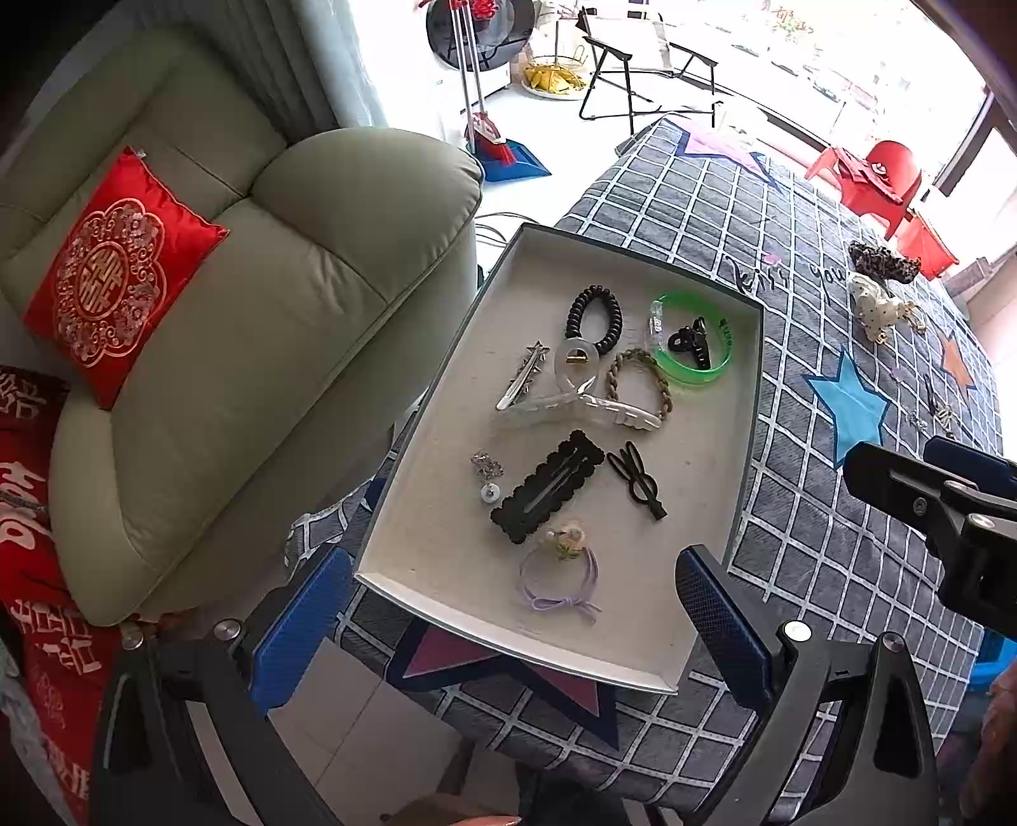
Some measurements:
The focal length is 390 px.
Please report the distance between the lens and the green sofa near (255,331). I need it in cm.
About 41.8 centimetres.
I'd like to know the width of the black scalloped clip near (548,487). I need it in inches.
Somewhere near 1.1 inches.
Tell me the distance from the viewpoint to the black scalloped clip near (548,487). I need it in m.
The depth is 0.250 metres.
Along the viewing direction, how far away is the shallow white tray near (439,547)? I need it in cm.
24.6 centimetres or so.
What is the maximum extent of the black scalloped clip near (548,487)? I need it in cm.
Approximately 8.1 centimetres.
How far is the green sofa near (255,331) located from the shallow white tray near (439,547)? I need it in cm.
Close to 39.3 centimetres.
